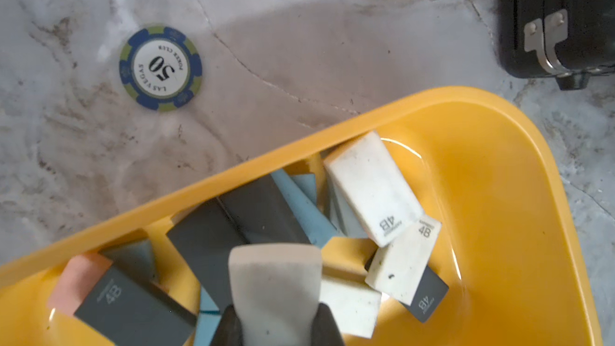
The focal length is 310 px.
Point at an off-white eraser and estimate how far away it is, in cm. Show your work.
Pixel: (362, 170)
Edges: (349, 204), (401, 173)
Apparent span = √((401 − 349)² + (204 − 173)²) = 61 px
Actual span ≈ 2.5 cm
Distance from the camera = focal length × actual span / apparent span = 310 × 2.5 / 61 = 12.7 cm
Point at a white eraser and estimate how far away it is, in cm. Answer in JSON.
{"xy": [400, 263], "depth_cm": 15.9}
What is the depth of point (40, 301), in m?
0.15
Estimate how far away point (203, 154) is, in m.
0.16
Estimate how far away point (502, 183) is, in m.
0.14
